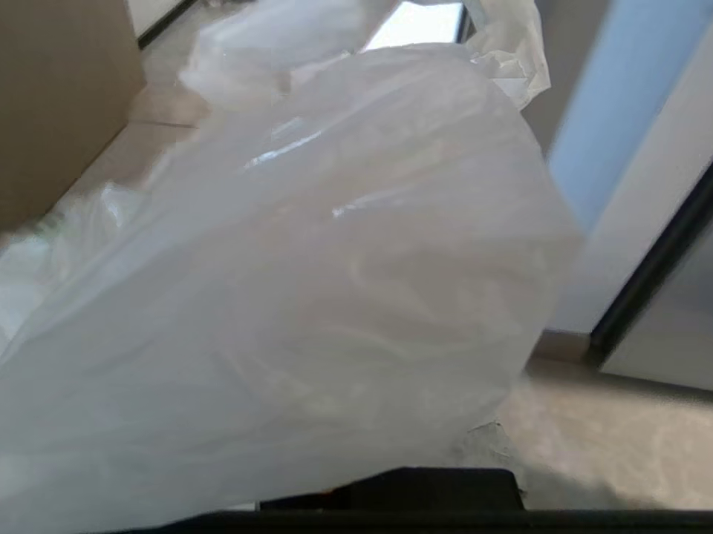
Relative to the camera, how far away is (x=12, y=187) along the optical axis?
0.985 m

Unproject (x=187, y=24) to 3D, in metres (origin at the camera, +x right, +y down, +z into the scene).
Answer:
(-0.729, -1.045, 2.020)

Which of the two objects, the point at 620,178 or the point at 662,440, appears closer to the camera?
the point at 620,178

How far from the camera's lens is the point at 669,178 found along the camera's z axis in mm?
668

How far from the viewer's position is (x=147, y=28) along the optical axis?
72.88 inches

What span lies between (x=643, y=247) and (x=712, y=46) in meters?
0.289

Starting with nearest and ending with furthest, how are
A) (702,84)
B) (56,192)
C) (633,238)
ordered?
(702,84), (633,238), (56,192)

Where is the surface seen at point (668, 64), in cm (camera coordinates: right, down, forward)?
(36.0, -23.5, 58.4)

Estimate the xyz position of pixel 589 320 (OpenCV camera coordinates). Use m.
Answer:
(0.402, 0.093, 0.866)

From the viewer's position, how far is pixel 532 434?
813 mm

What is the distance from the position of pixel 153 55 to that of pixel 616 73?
65.23 inches

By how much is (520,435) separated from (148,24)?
195.7 cm

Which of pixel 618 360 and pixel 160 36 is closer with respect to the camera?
pixel 618 360

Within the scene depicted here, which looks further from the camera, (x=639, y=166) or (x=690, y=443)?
(x=690, y=443)

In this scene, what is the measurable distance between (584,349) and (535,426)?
18.0cm

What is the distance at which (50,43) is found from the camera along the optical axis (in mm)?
1047

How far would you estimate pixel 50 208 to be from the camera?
1.108 meters

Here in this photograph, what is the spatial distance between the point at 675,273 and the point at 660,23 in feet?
1.099

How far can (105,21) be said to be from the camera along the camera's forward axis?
49.67 inches

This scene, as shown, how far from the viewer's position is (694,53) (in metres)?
0.562

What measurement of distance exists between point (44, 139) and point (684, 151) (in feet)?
4.041

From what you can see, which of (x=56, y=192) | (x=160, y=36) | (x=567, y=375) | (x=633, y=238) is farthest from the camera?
(x=160, y=36)

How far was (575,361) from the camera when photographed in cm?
91.9
